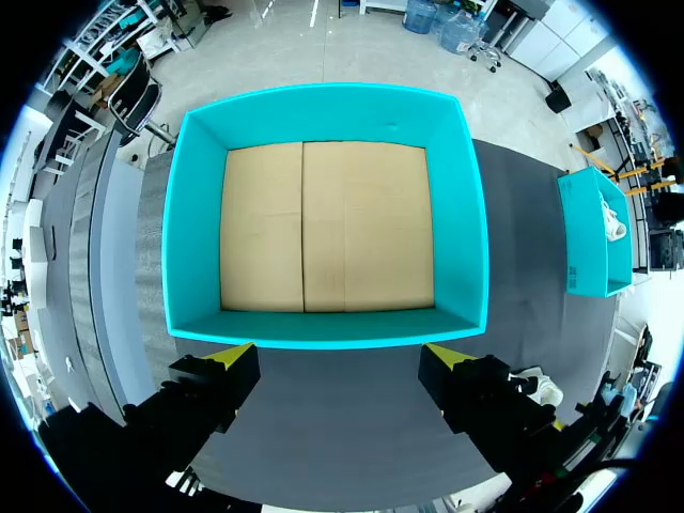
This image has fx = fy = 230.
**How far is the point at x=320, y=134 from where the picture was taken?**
32.1 centimeters

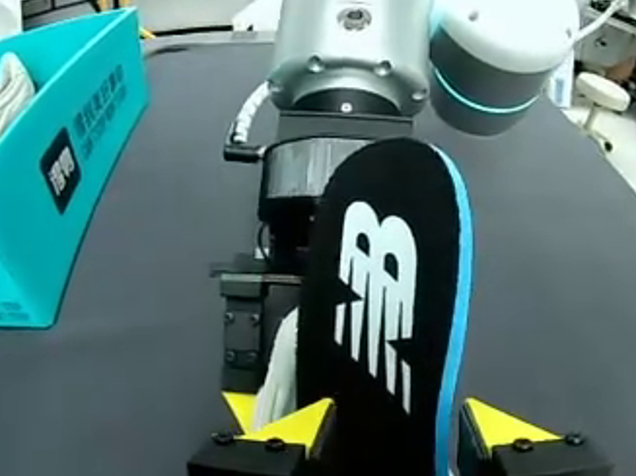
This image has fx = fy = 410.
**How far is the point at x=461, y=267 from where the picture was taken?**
9.8 centimeters

